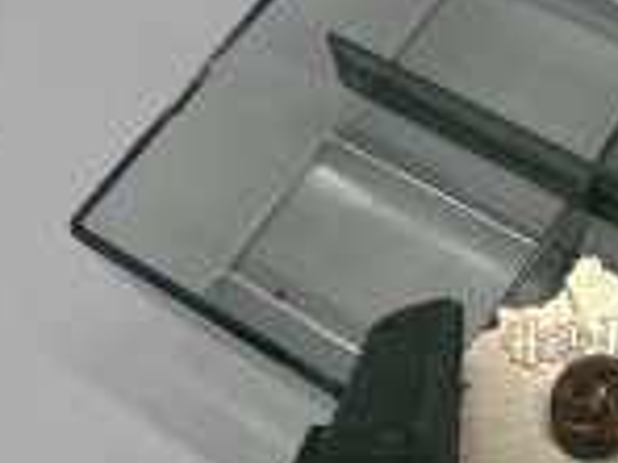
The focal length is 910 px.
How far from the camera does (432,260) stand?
18.4 centimetres

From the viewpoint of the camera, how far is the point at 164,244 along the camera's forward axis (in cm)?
17.3

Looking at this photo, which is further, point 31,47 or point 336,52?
point 31,47

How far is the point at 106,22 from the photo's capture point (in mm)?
233

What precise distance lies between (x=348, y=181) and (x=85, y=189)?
0.058 metres

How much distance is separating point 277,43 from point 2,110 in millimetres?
83

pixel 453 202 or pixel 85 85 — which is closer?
pixel 453 202

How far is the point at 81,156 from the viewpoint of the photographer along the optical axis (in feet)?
0.712

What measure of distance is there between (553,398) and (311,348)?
9.9 cm

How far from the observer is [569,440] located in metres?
0.087

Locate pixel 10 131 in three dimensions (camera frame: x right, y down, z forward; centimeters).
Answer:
(-6.4, -2.1, 22.4)

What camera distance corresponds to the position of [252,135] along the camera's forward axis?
17.9 cm

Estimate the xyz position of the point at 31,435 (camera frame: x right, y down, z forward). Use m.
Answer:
(-0.052, 0.040, 0.189)

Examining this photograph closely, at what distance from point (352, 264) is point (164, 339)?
4.0cm

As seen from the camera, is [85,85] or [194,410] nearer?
[194,410]

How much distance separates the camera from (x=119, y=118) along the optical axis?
8.64 inches

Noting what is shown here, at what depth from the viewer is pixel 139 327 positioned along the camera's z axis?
0.194 metres
